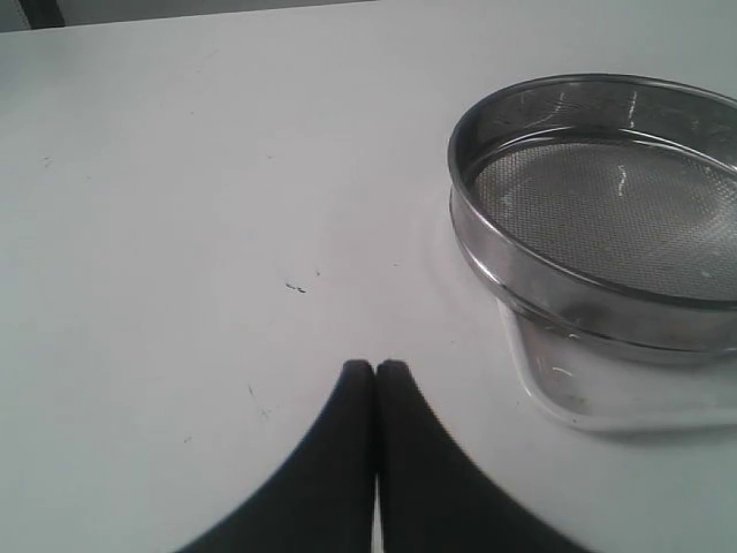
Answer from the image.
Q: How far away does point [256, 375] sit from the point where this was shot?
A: Its depth is about 28.1 cm.
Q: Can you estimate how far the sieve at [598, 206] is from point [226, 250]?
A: I get 23.3 cm.
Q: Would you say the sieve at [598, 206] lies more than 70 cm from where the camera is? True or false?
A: false
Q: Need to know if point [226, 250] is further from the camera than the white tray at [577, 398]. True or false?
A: true
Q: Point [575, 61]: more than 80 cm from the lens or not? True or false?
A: false
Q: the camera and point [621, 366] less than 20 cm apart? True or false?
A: false
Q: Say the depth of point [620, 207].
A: Looks like 35.1 cm.
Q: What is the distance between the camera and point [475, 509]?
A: I'd estimate 6.7 cm.
